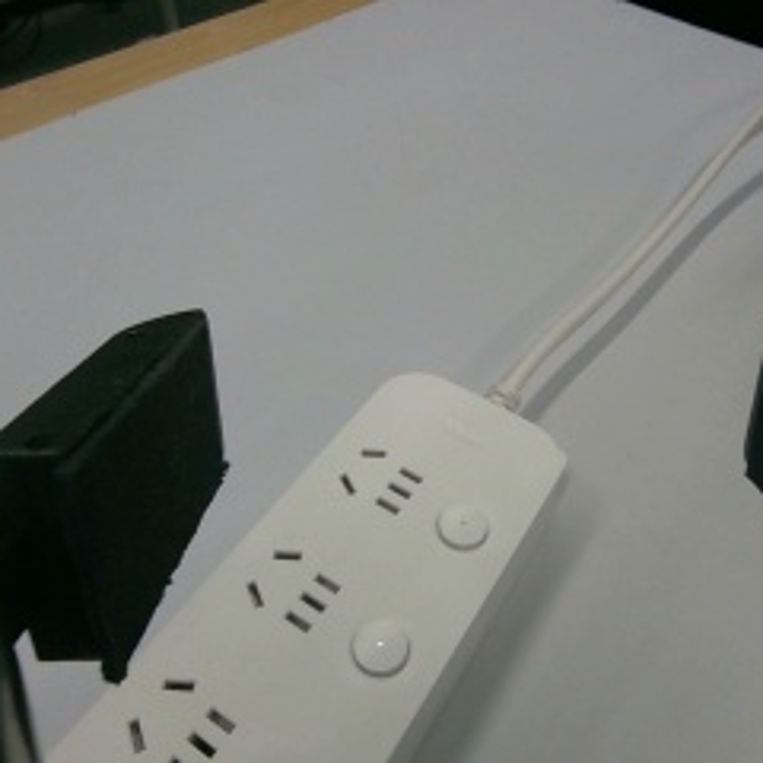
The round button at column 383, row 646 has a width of 14mm.
